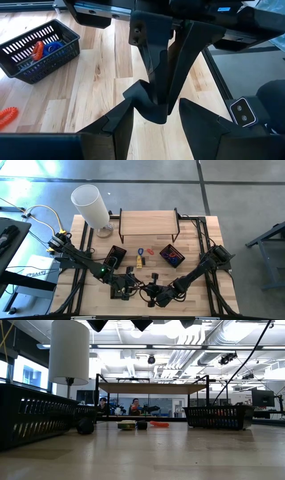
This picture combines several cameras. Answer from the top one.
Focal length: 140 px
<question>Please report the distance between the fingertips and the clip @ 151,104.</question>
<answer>Around 0.004 m.</answer>
